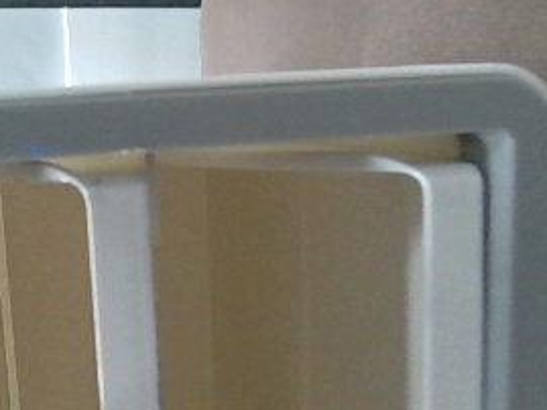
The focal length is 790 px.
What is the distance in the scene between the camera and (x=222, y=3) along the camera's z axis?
20.42 inches

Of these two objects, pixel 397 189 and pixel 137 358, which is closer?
pixel 137 358

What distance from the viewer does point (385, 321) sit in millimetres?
189

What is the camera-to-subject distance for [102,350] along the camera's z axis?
0.150 meters

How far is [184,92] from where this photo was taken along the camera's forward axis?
14.1 cm

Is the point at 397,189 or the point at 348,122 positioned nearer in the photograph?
the point at 348,122

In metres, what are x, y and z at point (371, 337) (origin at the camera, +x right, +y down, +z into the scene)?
(0.023, 0.033, 0.197)

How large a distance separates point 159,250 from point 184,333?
0.116 metres

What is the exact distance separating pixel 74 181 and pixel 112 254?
0.016m

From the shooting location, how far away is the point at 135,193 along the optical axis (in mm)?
147

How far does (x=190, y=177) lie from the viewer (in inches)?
10.01

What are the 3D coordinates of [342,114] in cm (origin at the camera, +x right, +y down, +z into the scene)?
(1.2, -1.7, 15.0)

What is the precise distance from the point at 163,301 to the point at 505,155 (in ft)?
0.238

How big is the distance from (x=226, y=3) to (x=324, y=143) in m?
0.371

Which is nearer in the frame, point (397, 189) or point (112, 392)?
point (112, 392)

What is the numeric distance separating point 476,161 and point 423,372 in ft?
0.152

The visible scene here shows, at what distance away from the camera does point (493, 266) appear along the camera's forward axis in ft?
0.546

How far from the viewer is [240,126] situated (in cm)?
14.5

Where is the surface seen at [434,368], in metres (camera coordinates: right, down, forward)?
(0.033, 0.035, 0.171)

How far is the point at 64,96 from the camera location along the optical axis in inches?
5.35

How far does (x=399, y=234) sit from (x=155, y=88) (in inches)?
2.65
